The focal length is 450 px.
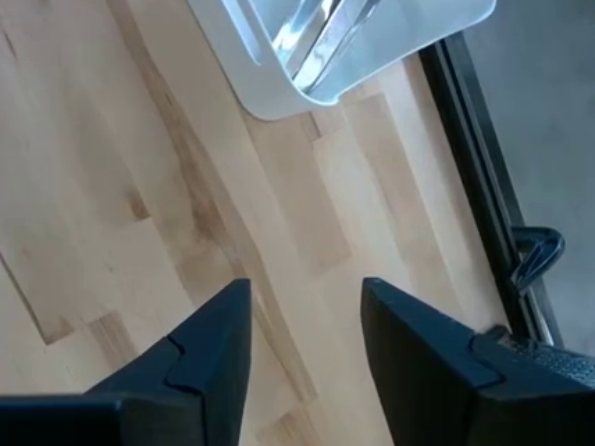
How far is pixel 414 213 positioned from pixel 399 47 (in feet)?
0.452

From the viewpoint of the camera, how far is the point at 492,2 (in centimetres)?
32.9

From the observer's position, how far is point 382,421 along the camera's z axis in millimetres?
376

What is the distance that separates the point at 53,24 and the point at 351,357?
0.311m

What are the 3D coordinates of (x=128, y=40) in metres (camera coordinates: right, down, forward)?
(-0.108, -0.117, 0.283)

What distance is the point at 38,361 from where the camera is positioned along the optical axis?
9.99 inches

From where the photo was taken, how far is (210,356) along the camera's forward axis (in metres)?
0.067

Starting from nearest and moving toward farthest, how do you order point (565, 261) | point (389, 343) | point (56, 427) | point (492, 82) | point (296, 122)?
point (56, 427) → point (389, 343) → point (296, 122) → point (492, 82) → point (565, 261)

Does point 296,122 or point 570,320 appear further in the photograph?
point 570,320

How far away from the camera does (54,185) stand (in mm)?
261

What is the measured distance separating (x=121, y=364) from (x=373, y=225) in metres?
0.217

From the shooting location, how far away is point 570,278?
1964mm

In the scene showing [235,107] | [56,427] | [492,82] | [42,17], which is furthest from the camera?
[492,82]

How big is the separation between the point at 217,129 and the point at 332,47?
102 millimetres

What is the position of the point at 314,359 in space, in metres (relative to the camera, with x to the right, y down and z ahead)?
(0.013, 0.104, 0.345)

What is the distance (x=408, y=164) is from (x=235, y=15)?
0.202 m

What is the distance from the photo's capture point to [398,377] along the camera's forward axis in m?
0.087

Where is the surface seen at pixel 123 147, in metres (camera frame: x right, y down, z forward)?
(-0.111, -0.047, 0.280)

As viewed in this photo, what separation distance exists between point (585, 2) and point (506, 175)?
99.2 cm

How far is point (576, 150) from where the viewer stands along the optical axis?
2.011 meters

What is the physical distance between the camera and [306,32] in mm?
315

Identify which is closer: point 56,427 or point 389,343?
point 56,427

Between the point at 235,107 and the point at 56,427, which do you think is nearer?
the point at 56,427
